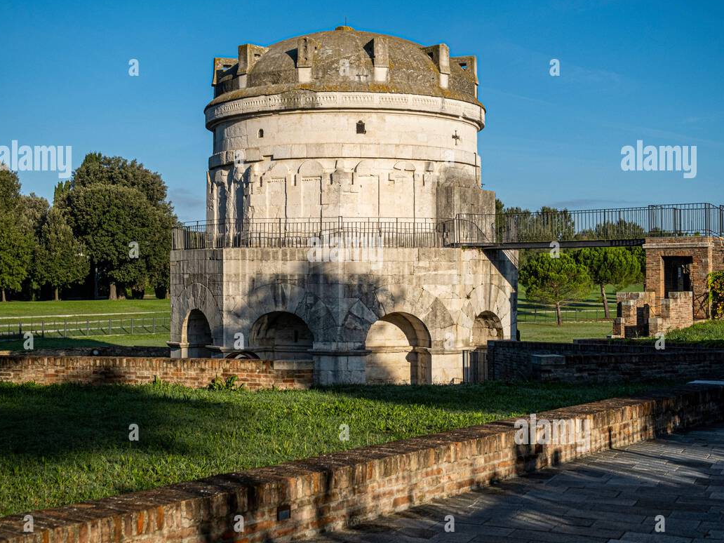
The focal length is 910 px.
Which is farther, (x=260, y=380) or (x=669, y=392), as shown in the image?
(x=260, y=380)

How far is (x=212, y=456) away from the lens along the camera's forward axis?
9635 millimetres

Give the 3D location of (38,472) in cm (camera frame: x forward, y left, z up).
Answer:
(877, 314, -195)

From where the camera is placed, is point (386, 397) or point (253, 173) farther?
point (253, 173)

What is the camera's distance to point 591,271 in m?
72.5

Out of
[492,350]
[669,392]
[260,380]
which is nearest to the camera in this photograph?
[669,392]

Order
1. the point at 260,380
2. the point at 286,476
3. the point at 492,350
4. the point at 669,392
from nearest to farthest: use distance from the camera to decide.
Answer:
1. the point at 286,476
2. the point at 669,392
3. the point at 260,380
4. the point at 492,350

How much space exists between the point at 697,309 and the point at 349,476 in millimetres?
22391

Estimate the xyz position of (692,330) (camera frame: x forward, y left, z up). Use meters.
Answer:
(25.80, -9.26, -1.65)

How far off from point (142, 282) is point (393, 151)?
50646mm

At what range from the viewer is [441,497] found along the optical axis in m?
9.17

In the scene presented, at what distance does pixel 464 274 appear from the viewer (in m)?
27.5

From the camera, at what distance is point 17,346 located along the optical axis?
46.6m

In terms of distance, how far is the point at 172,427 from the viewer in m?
11.9

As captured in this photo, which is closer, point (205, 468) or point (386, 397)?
point (205, 468)

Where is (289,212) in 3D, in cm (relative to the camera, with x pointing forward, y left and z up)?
(2865, 228, 184)

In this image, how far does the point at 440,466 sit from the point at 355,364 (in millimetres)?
16746

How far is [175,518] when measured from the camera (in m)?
6.74

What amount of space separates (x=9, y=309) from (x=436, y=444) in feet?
195

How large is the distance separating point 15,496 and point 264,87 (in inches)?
901

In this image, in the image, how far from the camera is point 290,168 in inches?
1132

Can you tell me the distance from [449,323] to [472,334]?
7.27 feet

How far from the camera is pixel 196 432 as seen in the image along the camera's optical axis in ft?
37.6
